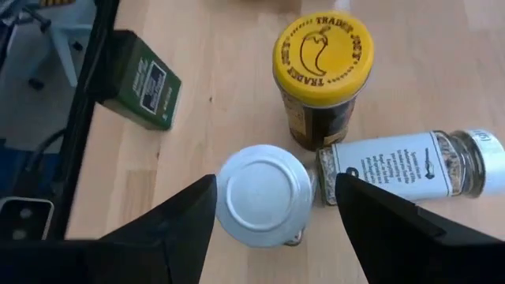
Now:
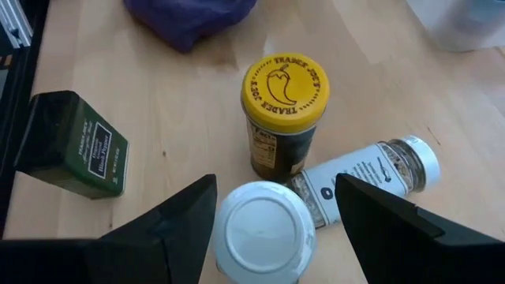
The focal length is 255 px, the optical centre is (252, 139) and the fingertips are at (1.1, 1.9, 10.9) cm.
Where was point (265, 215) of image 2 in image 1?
[265, 179]
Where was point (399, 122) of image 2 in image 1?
[483, 109]
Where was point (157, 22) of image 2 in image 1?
out of view
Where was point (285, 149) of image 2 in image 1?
[313, 119]
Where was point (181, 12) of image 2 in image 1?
out of view
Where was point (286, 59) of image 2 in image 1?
[329, 20]
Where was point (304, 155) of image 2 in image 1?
[339, 128]
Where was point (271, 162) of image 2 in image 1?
[302, 129]
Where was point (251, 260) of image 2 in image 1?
[246, 218]
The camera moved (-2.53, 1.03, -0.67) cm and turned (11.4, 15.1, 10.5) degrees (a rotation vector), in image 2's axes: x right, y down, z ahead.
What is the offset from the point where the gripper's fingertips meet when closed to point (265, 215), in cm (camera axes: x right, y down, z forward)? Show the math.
Match in image 1: (265, 179)
Lens distortion: small
With the camera's turn undone = (265, 179) rotated by (-11.4, -15.1, -10.5) degrees = (209, 238)
Disparity in x = 209 - 265 = -56 px
Pixels from centre = 209 - 252 = -43 px
Depth = (focal length * move right - pixels from centre * move ahead) / disparity = (255 * (-2.53) - (-43) * (-0.67)) / (-56) = (-645.15 - 28.81) / (-56) = -673.96 / (-56) = 12.0 cm
Right of the camera = (x - centre x) * depth / focal length = (265 - 252) * 12.0 / 255 = 0.6 cm
Down from the camera = (y - centre y) * depth / focal length = (215 - 139) * 12.0 / 255 = 3.6 cm
From the fingertips = (right, down, depth) - fingertips = (0.6, 3.6, 12.0) - (1.1, 1.9, 10.9) = (-0.5, 1.7, 1.1) cm
Would closing now pinch that exact spot? no
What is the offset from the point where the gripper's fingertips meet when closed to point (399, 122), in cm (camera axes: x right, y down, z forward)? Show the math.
Match in image 1: (483, 109)
Lens distortion: small
With the camera's turn undone = (483, 109) rotated by (-11.4, -15.1, -10.5) degrees = (377, 132)
Disparity in x = 377 - 399 = -22 px
Pixels from centre = 377 - 252 = 125 px
Depth = (focal length * move right - pixels from centre * move ahead) / disparity = (255 * (-2.53) - 125 * (-0.67)) / (-22) = (-645.15 - (-83.75)) / (-22) = -561.4 / (-22) = 25.5 cm
Right of the camera = (x - centre x) * depth / focal length = (399 - 252) * 25.5 / 255 = 14.7 cm
Down from the camera = (y - centre y) * depth / focal length = (122 - 139) * 25.5 / 255 = -1.7 cm
From the fingertips = (right, down, depth) - fingertips = (14.7, -1.7, 25.5) - (1.1, 1.9, 10.9) = (13.6, -3.6, 14.6) cm
Would closing now pinch that exact spot? no
